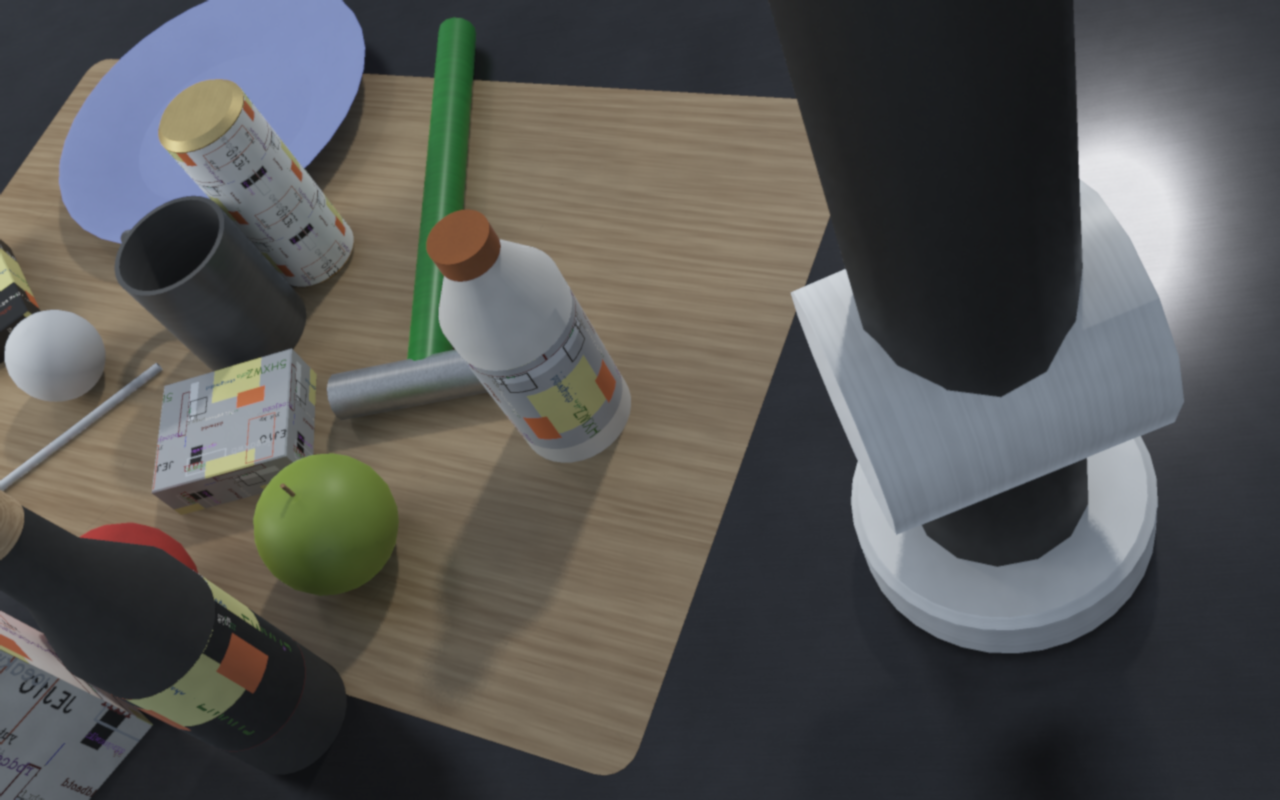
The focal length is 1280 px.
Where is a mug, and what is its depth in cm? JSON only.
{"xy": [217, 295], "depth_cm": 71.3}
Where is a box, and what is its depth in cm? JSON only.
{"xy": [233, 431], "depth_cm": 71.1}
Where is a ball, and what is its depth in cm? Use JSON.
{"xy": [55, 355], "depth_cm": 76.4}
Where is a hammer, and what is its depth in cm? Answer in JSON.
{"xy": [441, 197], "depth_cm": 76.4}
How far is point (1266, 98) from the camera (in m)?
0.653
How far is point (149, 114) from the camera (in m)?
0.931
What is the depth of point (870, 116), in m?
0.318
